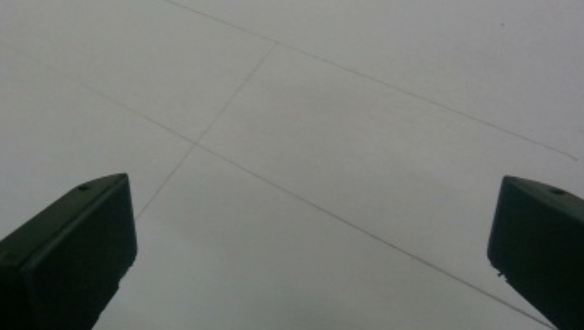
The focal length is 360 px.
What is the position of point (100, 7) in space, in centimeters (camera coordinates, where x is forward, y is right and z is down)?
(27.2, -14.7, -12.1)

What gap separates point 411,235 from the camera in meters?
0.18

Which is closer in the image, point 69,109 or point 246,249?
point 246,249

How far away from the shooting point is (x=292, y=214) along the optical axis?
0.625ft

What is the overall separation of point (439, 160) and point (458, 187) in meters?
0.02

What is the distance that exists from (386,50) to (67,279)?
22.7 centimetres

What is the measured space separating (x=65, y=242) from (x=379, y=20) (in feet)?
0.81

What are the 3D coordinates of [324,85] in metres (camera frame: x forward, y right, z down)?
(0.229, 0.020, -0.050)

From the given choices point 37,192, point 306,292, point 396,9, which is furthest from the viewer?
point 396,9

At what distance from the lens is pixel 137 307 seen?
171 millimetres

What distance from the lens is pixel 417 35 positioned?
247 mm

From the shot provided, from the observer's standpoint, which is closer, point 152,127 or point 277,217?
point 277,217

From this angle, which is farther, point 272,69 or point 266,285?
point 272,69

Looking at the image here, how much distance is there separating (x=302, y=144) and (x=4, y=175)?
0.18 meters

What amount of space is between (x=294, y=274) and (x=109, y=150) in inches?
5.17

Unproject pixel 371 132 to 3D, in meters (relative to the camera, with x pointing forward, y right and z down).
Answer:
(0.212, 0.046, -0.019)

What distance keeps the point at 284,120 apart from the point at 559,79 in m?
0.17

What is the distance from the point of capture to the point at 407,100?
0.22 meters

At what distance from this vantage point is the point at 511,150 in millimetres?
204

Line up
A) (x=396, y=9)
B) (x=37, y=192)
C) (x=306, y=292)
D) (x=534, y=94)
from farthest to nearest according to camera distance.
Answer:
(x=396, y=9) > (x=534, y=94) > (x=37, y=192) > (x=306, y=292)

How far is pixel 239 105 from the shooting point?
0.735ft

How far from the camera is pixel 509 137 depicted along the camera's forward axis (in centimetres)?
20.9

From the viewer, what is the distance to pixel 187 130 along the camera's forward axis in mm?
217
